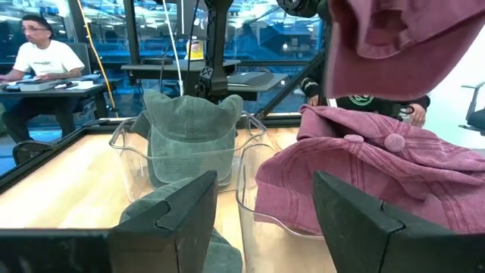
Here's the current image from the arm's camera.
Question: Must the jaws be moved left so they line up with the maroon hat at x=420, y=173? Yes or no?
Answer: no

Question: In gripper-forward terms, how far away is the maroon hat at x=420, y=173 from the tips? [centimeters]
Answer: 10.0

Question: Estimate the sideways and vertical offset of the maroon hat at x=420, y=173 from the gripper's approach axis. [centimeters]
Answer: right by 14.8, then down by 4.8

